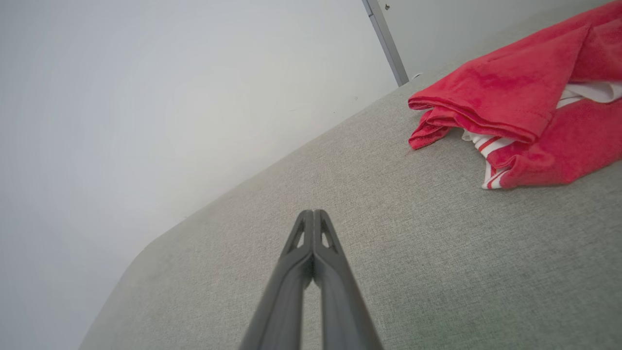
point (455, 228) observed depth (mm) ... 182
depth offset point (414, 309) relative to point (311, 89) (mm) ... -428
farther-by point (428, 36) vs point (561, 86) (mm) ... 437
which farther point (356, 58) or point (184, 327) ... point (356, 58)
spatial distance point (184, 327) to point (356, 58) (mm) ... 583
